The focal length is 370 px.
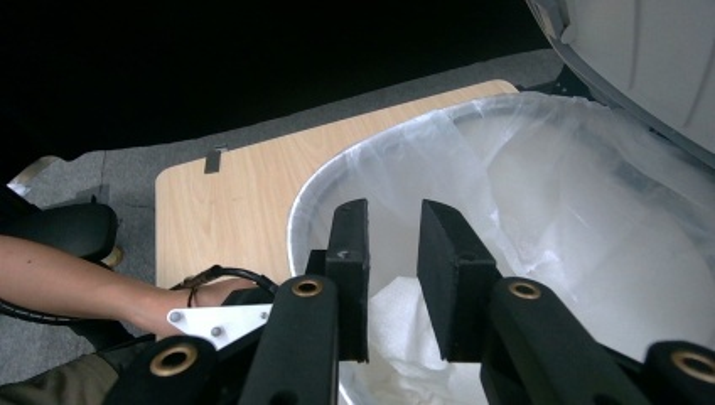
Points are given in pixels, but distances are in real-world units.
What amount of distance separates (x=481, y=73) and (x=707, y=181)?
147.8cm

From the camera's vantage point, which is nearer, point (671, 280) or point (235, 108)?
point (671, 280)

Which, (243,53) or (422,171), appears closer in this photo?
(422,171)

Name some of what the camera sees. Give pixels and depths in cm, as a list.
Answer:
- liner (575, 210): 24.1 cm

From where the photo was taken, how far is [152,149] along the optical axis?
1.49 metres

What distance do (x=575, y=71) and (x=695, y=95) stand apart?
70mm

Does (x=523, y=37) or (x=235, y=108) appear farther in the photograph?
(x=523, y=37)

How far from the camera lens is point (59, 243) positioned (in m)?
0.43

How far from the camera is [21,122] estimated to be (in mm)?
1078

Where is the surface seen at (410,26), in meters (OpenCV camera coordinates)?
(0.183, -0.601, 1.247)

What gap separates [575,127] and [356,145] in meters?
0.14

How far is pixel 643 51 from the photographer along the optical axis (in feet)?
0.56

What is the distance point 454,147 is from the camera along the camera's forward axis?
23.6 cm

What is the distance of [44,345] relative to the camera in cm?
105.7

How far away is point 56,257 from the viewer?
356mm

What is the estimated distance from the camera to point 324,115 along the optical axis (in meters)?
1.38

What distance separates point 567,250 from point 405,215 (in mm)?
122

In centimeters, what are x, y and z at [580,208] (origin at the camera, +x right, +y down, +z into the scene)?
(14.5, 0.4, 23.7)
